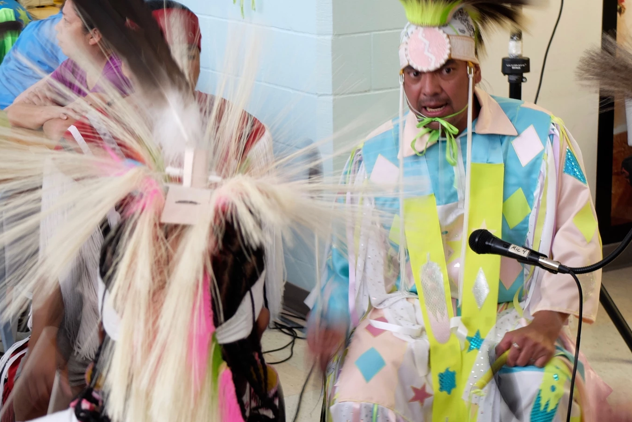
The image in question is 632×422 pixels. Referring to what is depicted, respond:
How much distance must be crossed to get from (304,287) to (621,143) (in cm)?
173

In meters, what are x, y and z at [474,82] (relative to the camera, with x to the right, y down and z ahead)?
(0.41, -0.33, 2.16)

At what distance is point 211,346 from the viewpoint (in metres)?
0.92

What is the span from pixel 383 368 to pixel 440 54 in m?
0.77

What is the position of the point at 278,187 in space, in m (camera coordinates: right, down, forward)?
(-0.04, -0.03, 0.93)

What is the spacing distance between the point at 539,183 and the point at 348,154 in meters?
0.48

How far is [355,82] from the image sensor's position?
3161mm

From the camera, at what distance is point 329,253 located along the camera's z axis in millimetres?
2212

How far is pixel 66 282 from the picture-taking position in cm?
161

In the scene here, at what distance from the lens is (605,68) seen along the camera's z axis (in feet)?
4.52

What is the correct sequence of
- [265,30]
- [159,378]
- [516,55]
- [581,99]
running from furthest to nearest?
1. [581,99]
2. [516,55]
3. [265,30]
4. [159,378]

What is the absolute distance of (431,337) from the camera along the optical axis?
2.01m

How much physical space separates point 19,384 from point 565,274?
129cm

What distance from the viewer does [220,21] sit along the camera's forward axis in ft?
11.6

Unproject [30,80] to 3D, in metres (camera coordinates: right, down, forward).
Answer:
(-1.16, -0.53, 3.36)

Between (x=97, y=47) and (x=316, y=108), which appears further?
(x=316, y=108)

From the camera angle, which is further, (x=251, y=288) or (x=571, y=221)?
(x=571, y=221)

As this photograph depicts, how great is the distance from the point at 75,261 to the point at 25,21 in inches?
118

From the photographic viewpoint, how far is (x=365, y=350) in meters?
2.01

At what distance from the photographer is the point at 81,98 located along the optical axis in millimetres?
1012

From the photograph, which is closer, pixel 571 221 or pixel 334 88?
pixel 571 221

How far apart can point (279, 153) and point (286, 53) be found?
2.30 metres

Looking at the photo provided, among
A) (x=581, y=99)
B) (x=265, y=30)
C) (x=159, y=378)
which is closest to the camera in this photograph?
(x=159, y=378)
